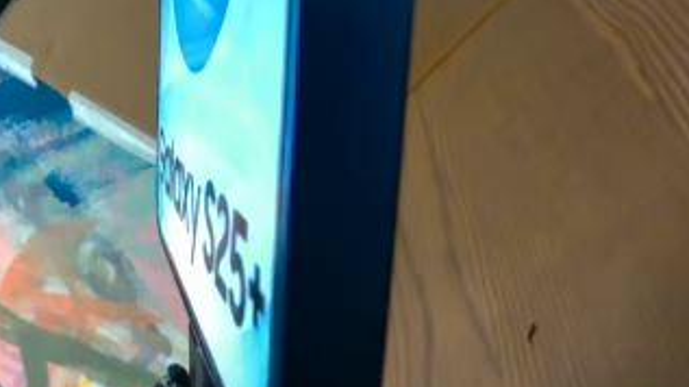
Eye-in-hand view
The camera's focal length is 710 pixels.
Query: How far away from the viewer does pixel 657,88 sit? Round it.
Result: Its depth is about 22 in.
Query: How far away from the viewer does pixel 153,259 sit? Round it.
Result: Its depth is about 42 in.
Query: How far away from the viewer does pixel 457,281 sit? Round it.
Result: Its depth is about 24 in.
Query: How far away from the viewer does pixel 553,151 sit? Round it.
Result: Its depth is about 24 in.
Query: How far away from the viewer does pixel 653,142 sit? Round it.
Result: Its depth is about 21 in.
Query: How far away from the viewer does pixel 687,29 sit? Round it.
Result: Its depth is about 22 in.
